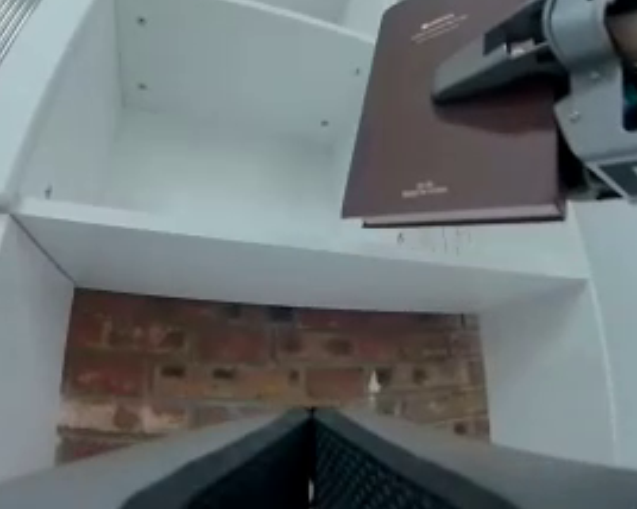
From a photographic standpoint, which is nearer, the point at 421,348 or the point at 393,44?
the point at 393,44

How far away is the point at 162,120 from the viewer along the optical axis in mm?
551

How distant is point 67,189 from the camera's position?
331 millimetres

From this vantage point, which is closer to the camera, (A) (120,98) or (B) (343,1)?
(A) (120,98)

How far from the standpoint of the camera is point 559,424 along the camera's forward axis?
0.486 m

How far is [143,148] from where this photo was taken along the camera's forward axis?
20.64 inches

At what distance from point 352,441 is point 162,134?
58.2 cm

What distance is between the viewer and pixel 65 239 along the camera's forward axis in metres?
0.270

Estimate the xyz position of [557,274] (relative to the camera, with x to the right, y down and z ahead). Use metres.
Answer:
(0.326, 0.031, 0.443)

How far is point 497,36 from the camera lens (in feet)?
0.583

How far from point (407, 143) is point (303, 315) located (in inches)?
16.38

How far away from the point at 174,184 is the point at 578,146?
520 mm

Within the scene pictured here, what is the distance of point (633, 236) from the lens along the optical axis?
683 mm

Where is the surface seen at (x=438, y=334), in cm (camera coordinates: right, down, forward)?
(24.2, 16.2, 70.5)

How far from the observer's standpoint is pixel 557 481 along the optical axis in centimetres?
6.0

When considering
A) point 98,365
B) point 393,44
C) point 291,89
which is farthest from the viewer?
point 291,89

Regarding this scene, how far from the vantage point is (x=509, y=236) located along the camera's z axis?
602 millimetres

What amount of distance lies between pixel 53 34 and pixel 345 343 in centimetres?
59.7

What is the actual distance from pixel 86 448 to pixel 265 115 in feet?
1.913

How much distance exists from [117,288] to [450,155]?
430mm

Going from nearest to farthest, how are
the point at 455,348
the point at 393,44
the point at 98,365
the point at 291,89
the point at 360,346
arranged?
1. the point at 393,44
2. the point at 98,365
3. the point at 291,89
4. the point at 360,346
5. the point at 455,348

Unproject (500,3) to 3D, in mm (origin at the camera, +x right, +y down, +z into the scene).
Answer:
(136, -182, 214)

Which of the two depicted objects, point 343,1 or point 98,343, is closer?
point 98,343
